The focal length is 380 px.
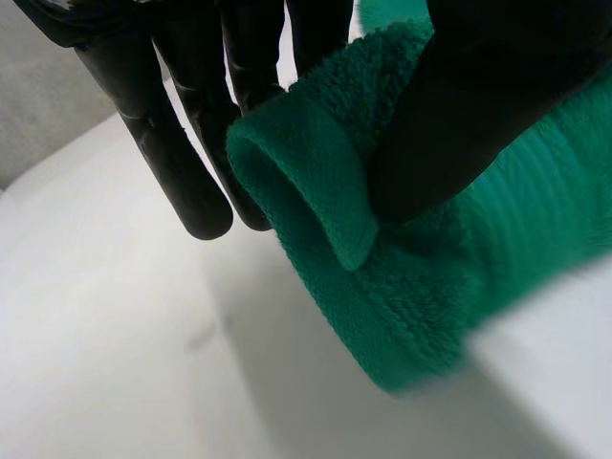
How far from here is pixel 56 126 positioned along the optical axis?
60.9cm

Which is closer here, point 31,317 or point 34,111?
point 31,317

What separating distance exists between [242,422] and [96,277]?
180 millimetres

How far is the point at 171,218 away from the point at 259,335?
14.4 centimetres

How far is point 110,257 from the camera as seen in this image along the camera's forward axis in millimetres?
287

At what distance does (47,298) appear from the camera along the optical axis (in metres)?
0.29

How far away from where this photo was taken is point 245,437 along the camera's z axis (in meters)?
0.15

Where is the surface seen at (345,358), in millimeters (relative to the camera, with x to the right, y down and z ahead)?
(16, 53, 159)

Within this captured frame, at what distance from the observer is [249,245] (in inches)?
8.92

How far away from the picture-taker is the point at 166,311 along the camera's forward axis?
8.57 inches

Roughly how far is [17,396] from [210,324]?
5.20 inches

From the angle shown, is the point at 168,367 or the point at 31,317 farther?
the point at 31,317

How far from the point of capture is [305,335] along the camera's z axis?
0.17m

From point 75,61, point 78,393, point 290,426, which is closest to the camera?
point 290,426

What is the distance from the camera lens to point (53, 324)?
0.26 metres

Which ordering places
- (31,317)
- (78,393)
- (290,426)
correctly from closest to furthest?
1. (290,426)
2. (78,393)
3. (31,317)

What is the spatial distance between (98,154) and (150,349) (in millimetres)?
392

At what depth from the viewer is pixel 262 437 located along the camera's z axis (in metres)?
0.15

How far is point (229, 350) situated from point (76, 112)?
60.2 centimetres

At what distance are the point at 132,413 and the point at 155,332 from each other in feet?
0.14

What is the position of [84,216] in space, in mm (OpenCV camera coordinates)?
(-218, -16, 366)

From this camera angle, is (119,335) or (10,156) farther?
(10,156)

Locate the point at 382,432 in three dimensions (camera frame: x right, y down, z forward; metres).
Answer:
(0.028, 0.074, 0.137)
